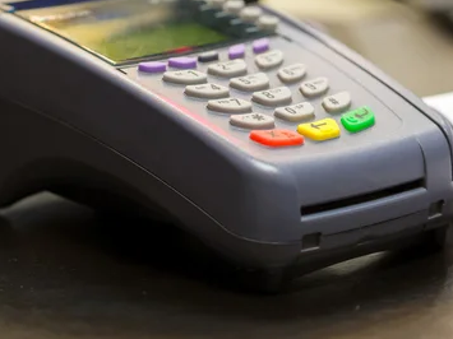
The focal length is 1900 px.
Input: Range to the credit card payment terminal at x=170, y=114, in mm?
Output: 670mm
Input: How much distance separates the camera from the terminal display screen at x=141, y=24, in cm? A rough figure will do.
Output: 75cm
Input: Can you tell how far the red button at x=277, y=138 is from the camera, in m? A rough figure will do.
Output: 0.66m
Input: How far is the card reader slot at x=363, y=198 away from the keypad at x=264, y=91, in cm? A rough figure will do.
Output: 6cm
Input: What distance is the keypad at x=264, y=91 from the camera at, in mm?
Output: 693mm
